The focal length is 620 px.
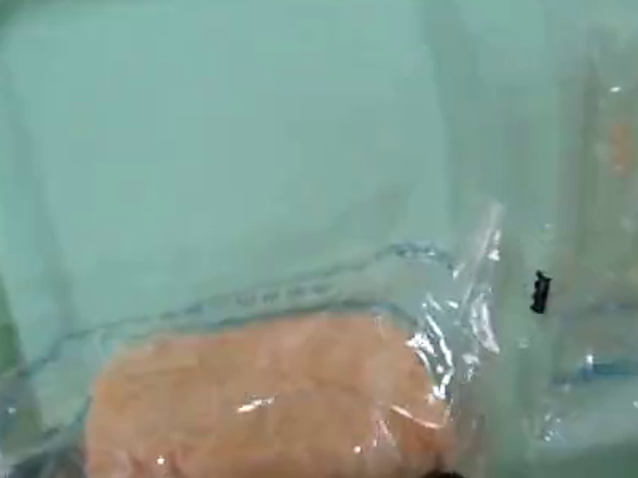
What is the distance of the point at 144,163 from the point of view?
0.480 ft

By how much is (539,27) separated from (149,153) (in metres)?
0.095

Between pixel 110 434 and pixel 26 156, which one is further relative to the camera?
pixel 26 156

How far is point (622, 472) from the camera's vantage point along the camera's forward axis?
0.173m

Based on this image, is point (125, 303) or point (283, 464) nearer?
point (283, 464)

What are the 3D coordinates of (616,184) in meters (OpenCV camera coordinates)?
(0.072, -0.013, 0.151)

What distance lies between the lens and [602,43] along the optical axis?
14.2 centimetres

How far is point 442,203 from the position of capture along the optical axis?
15.1cm

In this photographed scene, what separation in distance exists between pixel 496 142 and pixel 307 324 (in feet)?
0.203

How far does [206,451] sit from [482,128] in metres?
0.095

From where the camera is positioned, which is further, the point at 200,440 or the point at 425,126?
the point at 425,126

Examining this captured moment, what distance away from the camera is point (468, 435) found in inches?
6.51

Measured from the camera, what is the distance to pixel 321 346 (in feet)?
0.454

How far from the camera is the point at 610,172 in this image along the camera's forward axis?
0.150 m

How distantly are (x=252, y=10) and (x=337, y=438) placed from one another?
0.095 metres

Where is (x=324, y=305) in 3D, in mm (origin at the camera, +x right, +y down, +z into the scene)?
(1, 17, 156)

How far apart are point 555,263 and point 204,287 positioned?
88 millimetres

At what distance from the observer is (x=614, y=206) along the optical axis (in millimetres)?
152

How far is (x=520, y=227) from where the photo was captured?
0.502 feet

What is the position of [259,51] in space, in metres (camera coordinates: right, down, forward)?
(-0.014, -0.043, 0.140)

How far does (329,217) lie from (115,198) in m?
0.052
